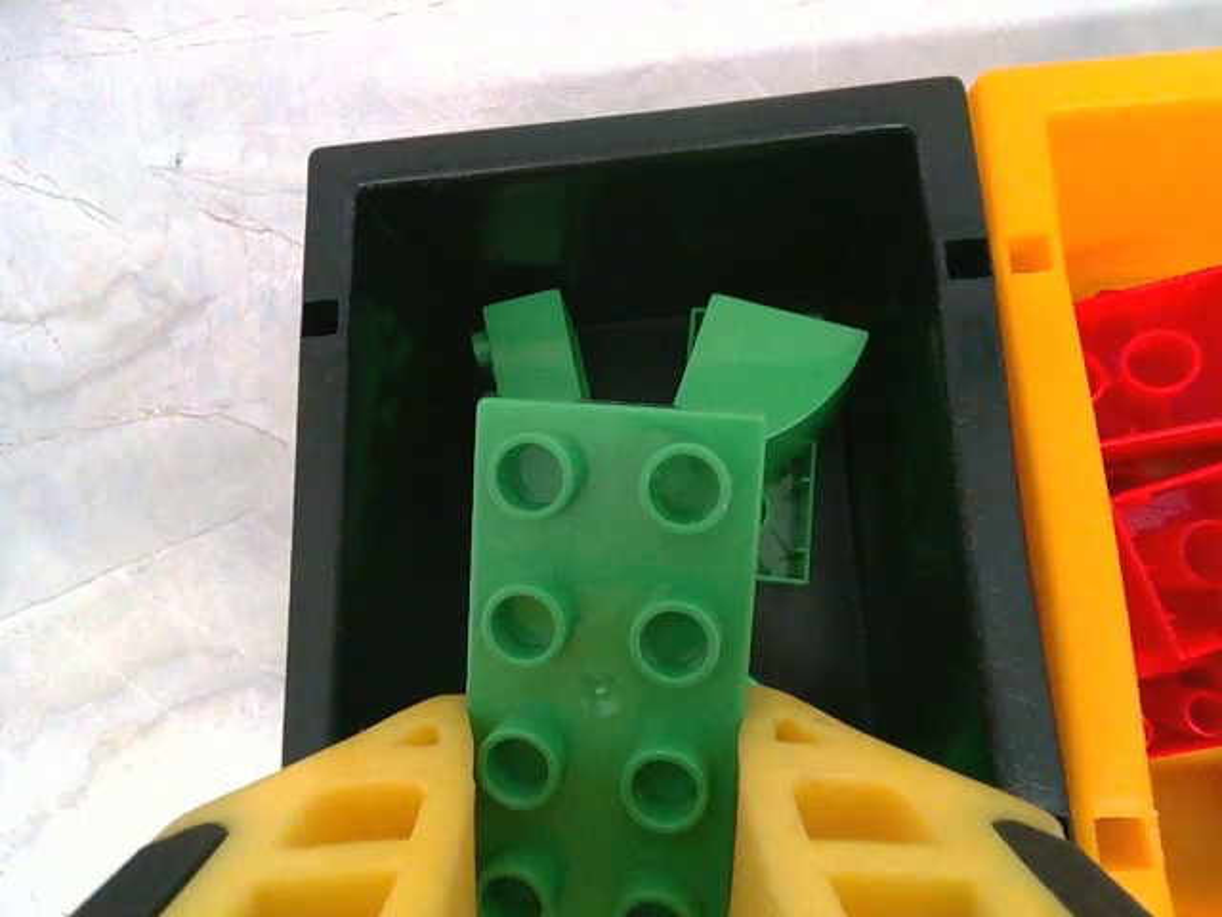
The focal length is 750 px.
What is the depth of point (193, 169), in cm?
23.5
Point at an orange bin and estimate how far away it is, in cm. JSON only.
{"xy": [1100, 151], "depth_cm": 13.5}
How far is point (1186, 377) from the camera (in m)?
0.144
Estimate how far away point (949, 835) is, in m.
0.060
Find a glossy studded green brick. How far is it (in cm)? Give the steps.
Location: (617, 511)
Endpoints: (469, 656), (746, 666)
Span in the image = sqrt((746 - 469)^2 + (666 - 656)^2) = 277 px
Real span ≈ 3.0 cm
Depth = focal length * real span / span in the image = 750 * 3.0 / 277 = 8.1 cm
